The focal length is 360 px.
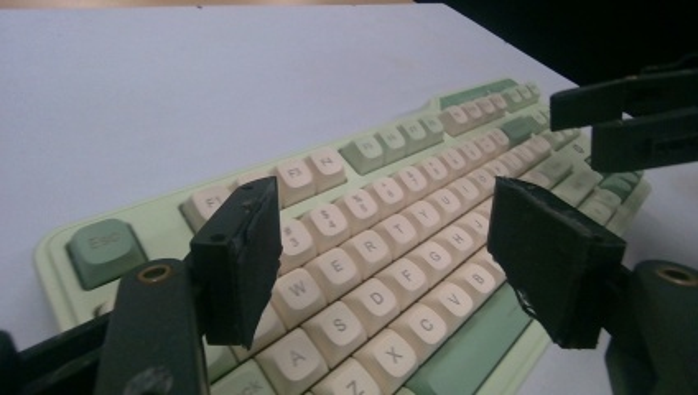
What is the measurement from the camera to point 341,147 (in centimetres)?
19.1

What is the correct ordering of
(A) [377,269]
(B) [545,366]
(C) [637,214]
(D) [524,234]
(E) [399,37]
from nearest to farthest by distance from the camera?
(D) [524,234]
(A) [377,269]
(B) [545,366]
(C) [637,214]
(E) [399,37]

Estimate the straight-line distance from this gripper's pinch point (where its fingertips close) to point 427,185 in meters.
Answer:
0.08

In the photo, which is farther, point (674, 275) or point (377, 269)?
point (377, 269)

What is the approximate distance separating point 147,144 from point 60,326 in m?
0.12

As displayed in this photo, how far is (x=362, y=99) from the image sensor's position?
29.8cm

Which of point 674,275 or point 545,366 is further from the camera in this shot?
point 545,366

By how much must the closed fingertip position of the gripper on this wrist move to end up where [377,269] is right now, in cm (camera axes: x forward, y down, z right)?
(3.8, 2.8, 0.2)

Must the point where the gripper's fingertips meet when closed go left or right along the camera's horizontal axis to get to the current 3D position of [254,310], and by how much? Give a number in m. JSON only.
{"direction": "left", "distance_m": 0.031}

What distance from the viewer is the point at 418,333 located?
13.1 centimetres

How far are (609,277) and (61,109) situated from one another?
25.9 centimetres

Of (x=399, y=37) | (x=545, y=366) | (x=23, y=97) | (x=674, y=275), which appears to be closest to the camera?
(x=674, y=275)

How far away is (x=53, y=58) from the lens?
0.23 m

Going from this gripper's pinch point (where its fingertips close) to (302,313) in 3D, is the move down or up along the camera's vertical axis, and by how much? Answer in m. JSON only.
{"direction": "down", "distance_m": 0.039}

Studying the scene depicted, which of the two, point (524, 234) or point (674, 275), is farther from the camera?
point (524, 234)

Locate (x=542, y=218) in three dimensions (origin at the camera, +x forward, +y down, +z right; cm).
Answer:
(8.2, 0.5, 4.5)

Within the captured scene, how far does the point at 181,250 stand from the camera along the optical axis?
0.13m

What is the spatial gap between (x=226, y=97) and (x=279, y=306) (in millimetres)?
177

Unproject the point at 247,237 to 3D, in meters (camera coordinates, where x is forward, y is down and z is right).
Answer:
(0.074, 0.008, -0.021)

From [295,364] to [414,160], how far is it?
0.13 metres

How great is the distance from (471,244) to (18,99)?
0.26 meters

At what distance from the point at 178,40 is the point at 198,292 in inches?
11.10

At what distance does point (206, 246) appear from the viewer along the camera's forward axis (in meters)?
0.07

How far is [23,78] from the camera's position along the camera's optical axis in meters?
0.21

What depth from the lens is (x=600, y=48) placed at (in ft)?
1.81

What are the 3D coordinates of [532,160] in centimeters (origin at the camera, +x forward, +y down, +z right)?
(24.2, -2.5, 12.5)

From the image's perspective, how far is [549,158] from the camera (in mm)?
251
